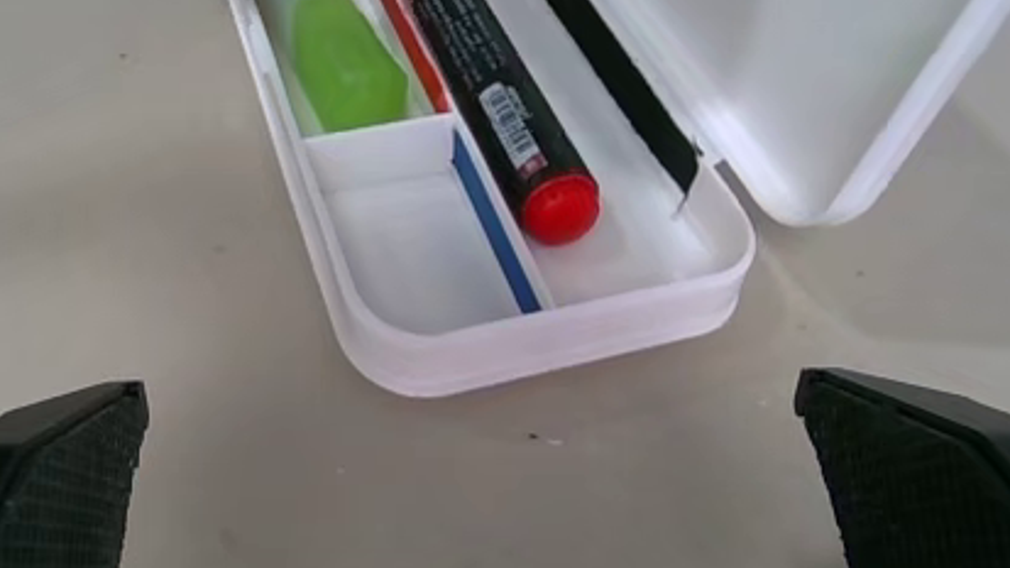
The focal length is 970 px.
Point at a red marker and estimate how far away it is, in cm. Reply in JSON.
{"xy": [546, 182], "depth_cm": 21.7}
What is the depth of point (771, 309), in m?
0.220
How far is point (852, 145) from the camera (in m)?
0.192
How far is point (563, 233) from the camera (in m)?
0.224
